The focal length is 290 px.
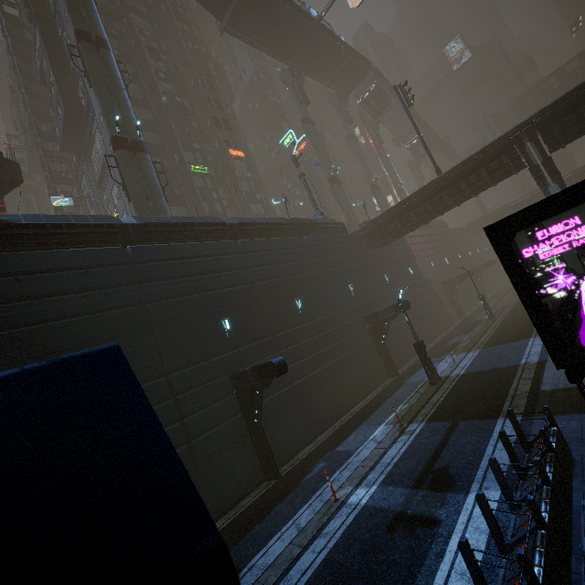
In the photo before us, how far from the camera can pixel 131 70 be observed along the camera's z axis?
31.8m

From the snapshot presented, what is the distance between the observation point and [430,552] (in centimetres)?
639

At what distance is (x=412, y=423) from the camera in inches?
508

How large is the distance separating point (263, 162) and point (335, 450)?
45.5m

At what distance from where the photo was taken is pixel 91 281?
11570 millimetres

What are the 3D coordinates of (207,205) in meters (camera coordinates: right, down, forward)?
(-8.66, -8.84, 29.62)

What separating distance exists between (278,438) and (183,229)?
1179 cm

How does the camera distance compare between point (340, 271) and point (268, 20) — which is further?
point (268, 20)

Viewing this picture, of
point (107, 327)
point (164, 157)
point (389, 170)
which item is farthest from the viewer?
point (389, 170)

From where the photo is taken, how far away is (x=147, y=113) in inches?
1225

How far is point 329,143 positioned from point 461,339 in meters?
45.5

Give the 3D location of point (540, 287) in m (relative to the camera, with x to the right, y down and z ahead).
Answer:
(4.97, -0.10, 5.86)

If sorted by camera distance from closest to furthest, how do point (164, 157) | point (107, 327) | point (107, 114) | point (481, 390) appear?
1. point (107, 327)
2. point (481, 390)
3. point (107, 114)
4. point (164, 157)

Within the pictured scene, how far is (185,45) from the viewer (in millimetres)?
36125

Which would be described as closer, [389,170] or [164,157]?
[164,157]

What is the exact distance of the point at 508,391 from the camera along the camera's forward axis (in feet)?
40.0

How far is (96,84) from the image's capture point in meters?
20.1

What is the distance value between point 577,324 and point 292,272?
1474 centimetres

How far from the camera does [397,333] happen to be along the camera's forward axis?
24.6 m

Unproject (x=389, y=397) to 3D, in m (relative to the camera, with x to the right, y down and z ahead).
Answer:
(5.82, 6.26, 17.48)

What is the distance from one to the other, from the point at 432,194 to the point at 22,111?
196ft

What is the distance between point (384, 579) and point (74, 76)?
42.6 m

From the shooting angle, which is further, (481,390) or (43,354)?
(481,390)
